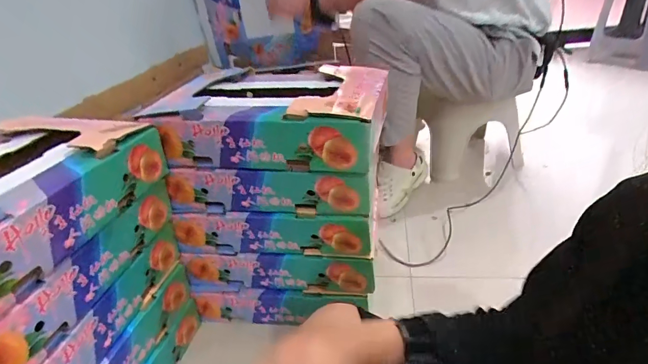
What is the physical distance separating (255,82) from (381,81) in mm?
274

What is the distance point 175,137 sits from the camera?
665 mm

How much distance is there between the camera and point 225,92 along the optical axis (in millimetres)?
754

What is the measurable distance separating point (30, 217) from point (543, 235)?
1.67 m

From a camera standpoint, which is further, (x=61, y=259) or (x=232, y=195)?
(x=232, y=195)

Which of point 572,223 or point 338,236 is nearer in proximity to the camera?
point 338,236

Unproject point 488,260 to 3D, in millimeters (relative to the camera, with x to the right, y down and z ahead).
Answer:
(637, 304, 1515)

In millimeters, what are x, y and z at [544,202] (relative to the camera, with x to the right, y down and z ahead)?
(853, 80, 1510)

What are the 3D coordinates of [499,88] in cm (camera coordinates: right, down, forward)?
(50.3, -26.7, 112.0)

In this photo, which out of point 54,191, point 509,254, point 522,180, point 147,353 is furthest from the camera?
point 509,254

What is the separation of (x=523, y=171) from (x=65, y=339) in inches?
52.93

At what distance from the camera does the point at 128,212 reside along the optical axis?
620 millimetres

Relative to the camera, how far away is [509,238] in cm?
151.1

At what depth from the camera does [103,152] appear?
0.55 m

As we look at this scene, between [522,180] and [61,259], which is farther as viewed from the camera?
[522,180]

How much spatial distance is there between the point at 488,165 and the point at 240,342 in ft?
3.69

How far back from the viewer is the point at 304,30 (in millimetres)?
1417

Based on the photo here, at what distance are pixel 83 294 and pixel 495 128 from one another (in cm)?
144.6

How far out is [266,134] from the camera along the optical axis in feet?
2.04

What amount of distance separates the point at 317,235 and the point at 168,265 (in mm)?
289

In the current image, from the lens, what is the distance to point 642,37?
6.859ft

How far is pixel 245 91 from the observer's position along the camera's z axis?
0.77 metres

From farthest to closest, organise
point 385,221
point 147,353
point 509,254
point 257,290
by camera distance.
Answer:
1. point 509,254
2. point 385,221
3. point 257,290
4. point 147,353
